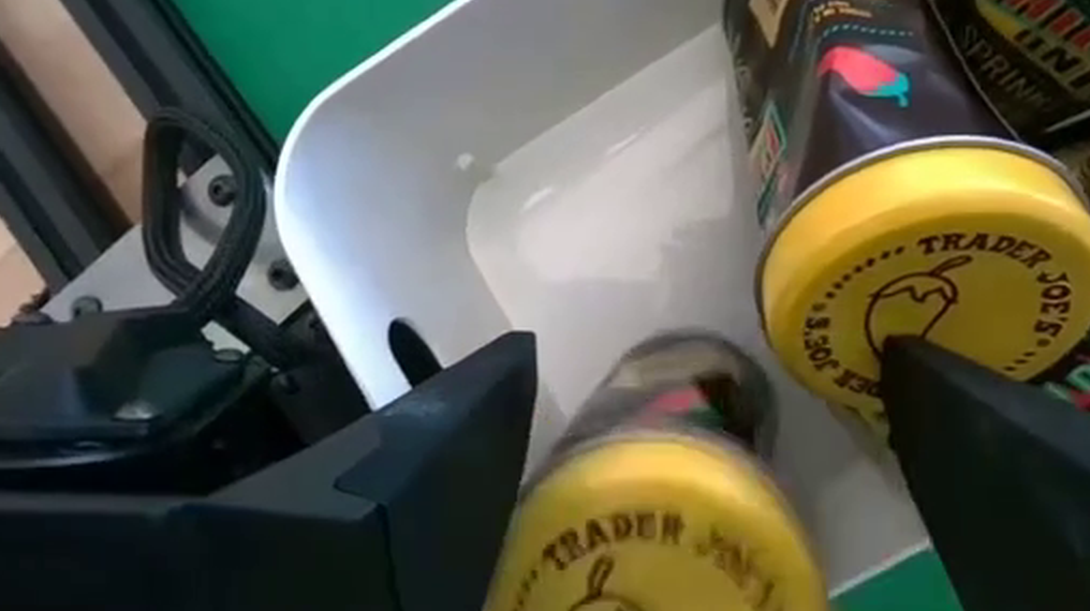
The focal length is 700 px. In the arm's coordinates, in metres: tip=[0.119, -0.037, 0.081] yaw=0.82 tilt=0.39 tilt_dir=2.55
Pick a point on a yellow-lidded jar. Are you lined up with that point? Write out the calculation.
Yellow-lidded jar: pixel (653, 496)
Going straight down, the gripper lands at: (684, 322)
Offset right in the picture ~ -0.005 m
Offset up in the picture ~ -0.013 m
Picture right, in the arm's axes = (cos(yaw), sin(yaw)) = (cos(0.82), sin(0.82)) = (0.682, 0.731)
Picture up, in the arm's axes = (-sin(yaw), cos(yaw)) = (-0.731, 0.682)
Move = offset right * picture right + offset up * picture up = -0.005 * (0.682, 0.731) + (-0.013) * (-0.731, 0.682) = (0.006, -0.013) m
Goal = tip + move = (0.119, -0.037) + (0.006, -0.013) = (0.125, -0.050) m
Distance to move = sqrt(0.006**2 + (-0.013)**2) = 0.014 m
Lined up (within 0.02 m)? 0.014 < 0.02, so yes
